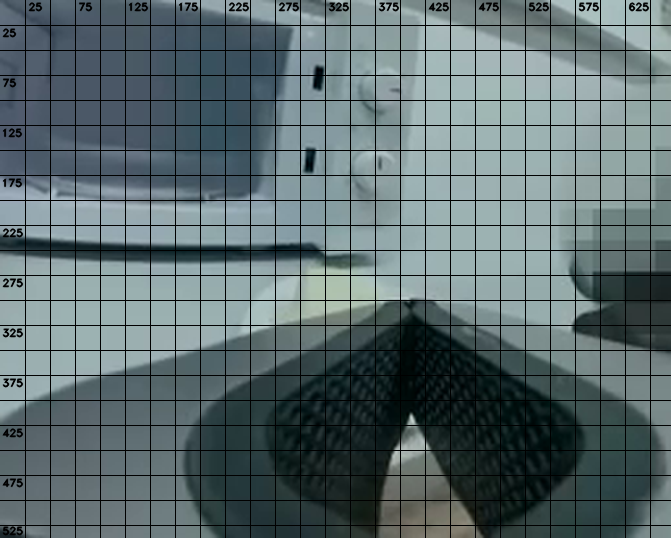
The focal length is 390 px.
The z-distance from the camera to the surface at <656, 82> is 175.9cm.
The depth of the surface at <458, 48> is 117.0cm.
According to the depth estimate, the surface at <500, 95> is 130.6cm from the camera.
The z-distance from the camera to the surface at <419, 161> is 125.9cm.
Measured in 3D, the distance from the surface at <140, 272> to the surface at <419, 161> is 108.0cm.
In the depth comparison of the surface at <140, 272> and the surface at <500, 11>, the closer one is the surface at <140, 272>.
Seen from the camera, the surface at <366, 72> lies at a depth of 32.0cm.
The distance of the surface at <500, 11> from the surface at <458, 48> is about 27.6cm.
